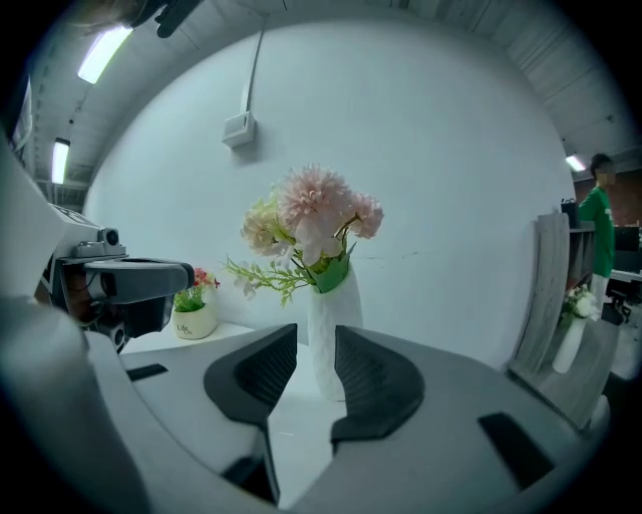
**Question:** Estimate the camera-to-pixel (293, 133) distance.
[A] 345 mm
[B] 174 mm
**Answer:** [A]

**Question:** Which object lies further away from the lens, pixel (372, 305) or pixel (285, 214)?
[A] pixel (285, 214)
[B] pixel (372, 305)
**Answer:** [B]

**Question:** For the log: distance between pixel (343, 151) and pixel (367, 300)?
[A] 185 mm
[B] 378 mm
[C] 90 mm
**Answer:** [B]

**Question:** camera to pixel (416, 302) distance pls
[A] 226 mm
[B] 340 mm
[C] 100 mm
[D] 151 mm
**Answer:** [B]

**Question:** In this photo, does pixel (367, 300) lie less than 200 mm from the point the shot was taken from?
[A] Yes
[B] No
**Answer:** [B]

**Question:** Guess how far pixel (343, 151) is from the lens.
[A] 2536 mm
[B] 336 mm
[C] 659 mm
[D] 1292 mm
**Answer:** [B]

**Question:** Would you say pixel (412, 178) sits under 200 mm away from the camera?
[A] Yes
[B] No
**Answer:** [B]

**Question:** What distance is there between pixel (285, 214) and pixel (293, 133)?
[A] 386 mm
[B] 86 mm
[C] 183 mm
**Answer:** [A]

